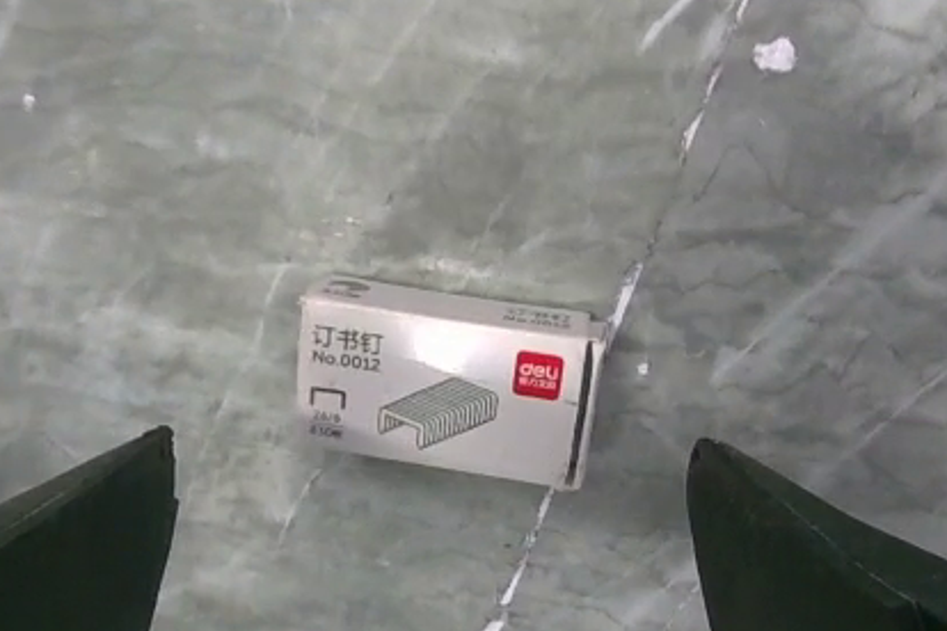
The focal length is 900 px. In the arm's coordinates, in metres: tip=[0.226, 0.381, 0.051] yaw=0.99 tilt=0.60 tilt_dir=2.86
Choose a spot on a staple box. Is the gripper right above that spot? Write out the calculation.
Staple box: at (444, 385)
Spot straight below the gripper: (453, 412)
Gap right in the picture ≈ -0.001 m
Gap up in the picture ≈ 0.005 m
Picture right, in the arm's axes = (cos(yaw), sin(yaw)) = (cos(0.99), sin(0.99)) = (0.549, 0.836)
Picture up, in the arm's axes = (-sin(yaw), cos(yaw)) = (-0.836, 0.549)
Move = gap right · picture right + gap up · picture up = -0.001 · (0.549, 0.836) + 0.005 · (-0.836, 0.549) = (-0.005, 0.002) m
Target = tip + move = (0.226, 0.381) + (-0.005, 0.002) = (0.221, 0.383) m
Distance to move = √((-0.005)² + 0.002²) = 0.005 m
Lined up (within 0.02 m)? 0.005 < 0.02, so yes
